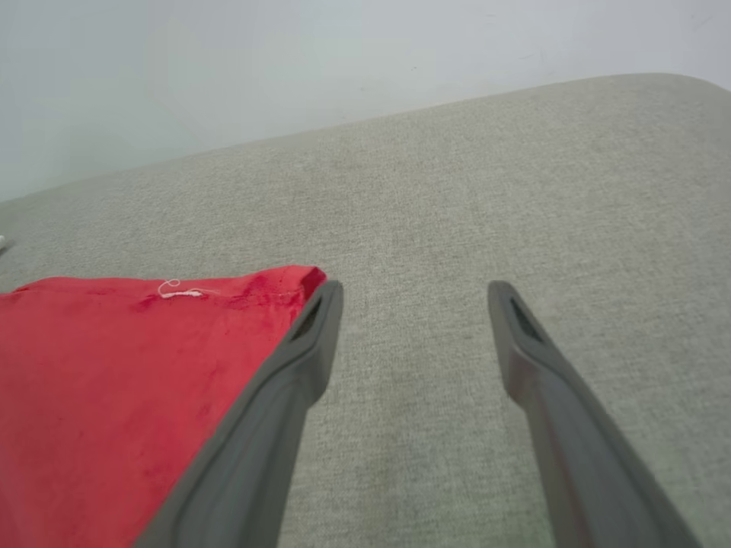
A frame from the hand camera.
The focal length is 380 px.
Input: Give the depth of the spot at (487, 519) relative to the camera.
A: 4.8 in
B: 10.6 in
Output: A: 4.8 in
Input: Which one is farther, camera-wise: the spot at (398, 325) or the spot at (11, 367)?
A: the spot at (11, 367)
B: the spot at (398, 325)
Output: A: the spot at (11, 367)
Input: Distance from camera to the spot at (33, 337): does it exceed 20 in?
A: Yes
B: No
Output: B: No
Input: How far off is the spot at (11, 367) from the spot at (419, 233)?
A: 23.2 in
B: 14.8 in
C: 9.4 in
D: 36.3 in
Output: C: 9.4 in
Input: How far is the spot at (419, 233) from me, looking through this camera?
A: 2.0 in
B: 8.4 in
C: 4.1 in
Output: B: 8.4 in
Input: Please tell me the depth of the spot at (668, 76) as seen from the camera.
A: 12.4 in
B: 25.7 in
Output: A: 12.4 in
